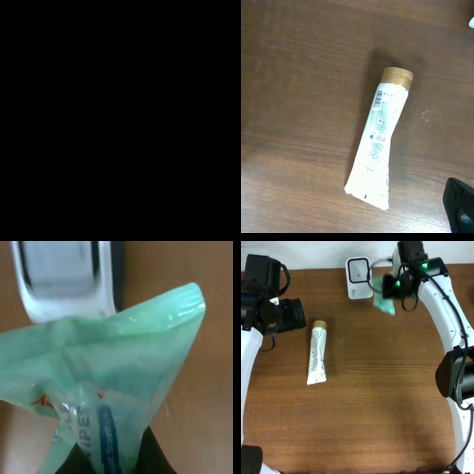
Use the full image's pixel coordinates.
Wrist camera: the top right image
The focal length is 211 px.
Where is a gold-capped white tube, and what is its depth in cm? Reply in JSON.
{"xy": [379, 146], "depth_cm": 31.5}
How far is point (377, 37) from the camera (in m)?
0.360
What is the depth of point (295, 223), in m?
0.354
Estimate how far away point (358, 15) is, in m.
0.359
